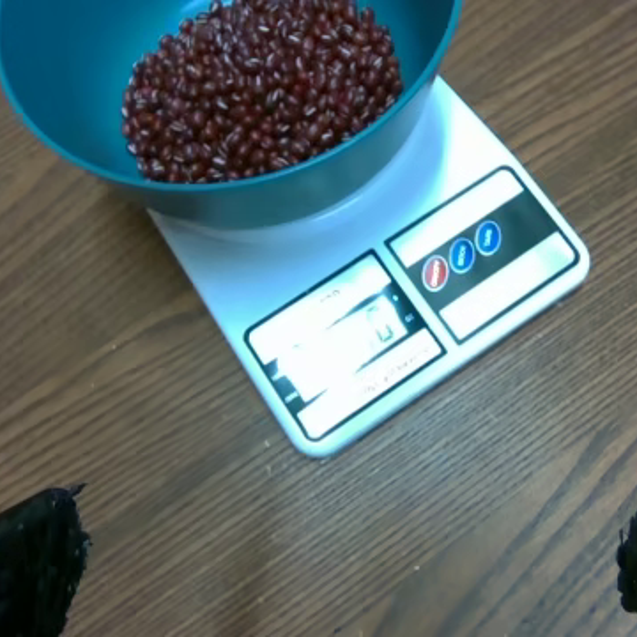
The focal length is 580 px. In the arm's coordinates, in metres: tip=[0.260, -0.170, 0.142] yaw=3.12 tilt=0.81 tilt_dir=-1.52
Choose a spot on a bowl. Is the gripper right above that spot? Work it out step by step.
Bowl: pixel (69, 43)
Going straight down, the gripper lands at: (389, 529)
Offset right in the picture: about -0.127 m
Offset up in the picture: about 0.186 m
Picture right, in the arm's axes = (cos(yaw), sin(yaw)) = (cos(3.12), sin(3.12)) = (-1.000, 0.022)
Picture up, in the arm's axes = (-sin(yaw), cos(yaw)) = (-0.022, -1.000)
Move = offset right * picture right + offset up * picture up = -0.127 * (-1.000, 0.022) + 0.186 * (-0.022, -1.000) = (0.123, -0.189) m
Goal = tip + move = (0.260, -0.170) + (0.123, -0.189) = (0.383, -0.359) m
Distance to move = sqrt(0.123^2 + (-0.189)^2) = 0.225 m
Lined up (within 0.02 m)? 0.225 >= 0.02, so no
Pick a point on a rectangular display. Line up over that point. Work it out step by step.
Rectangular display: pixel (345, 342)
Going straight down, the gripper lands at: (389, 529)
Offset right in the picture: about -0.018 m
Offset up in the picture: about 0.075 m
Picture right, in the arm's axes = (cos(yaw), sin(yaw)) = (cos(3.12), sin(3.12)) = (-1.000, 0.022)
Picture up, in the arm's axes = (-sin(yaw), cos(yaw)) = (-0.022, -1.000)
Move = offset right * picture right + offset up * picture up = -0.018 * (-1.000, 0.022) + 0.075 * (-0.022, -1.000) = (0.016, -0.075) m
Goal = tip + move = (0.260, -0.170) + (0.016, -0.075) = (0.276, -0.245) m
Distance to move = sqrt(0.016^2 + (-0.075)^2) = 0.077 m
Lined up already (within 0.02 m)? 0.077 >= 0.02, so no
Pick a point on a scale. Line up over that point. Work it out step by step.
Scale: pixel (360, 298)
Going straight down, the gripper lands at: (389, 529)
Offset right in the picture: about -0.011 m
Offset up in the picture: about 0.094 m
Picture right, in the arm's axes = (cos(yaw), sin(yaw)) = (cos(3.12), sin(3.12)) = (-1.000, 0.022)
Picture up, in the arm's axes = (-sin(yaw), cos(yaw)) = (-0.022, -1.000)
Move = offset right * picture right + offset up * picture up = -0.011 * (-1.000, 0.022) + 0.094 * (-0.022, -1.000) = (0.009, -0.094) m
Goal = tip + move = (0.260, -0.170) + (0.009, -0.094) = (0.269, -0.264) m
Distance to move = sqrt(0.009^2 + (-0.094)^2) = 0.094 m
Lined up already (within 0.02 m)? 0.094 >= 0.02, so no
